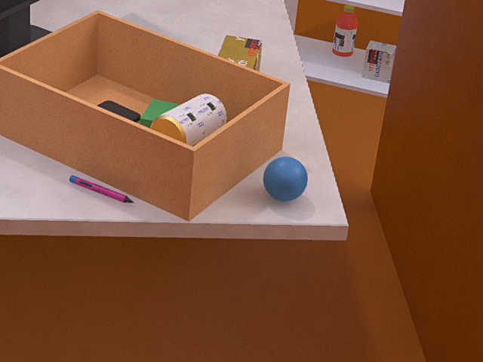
How much distance separates the camera from the ball located at (285, 179), in meters? No need to be exact. Roughly 1.7 metres
Tell me the distance from the viewpoint to the point at (117, 102). I need it in meters. No need to be exact. Roughly 1.9 metres
From where this photo was taken, how far away is the can located at (192, 120), in meters? No need to be exact. Roughly 1.7 metres
the depth at the marker located at (99, 189), in meters? No need to be exact. Roughly 1.7 metres
What's the distance to the point at (184, 37) from the camera position, in meters? No need to be exact. Roughly 2.1 metres
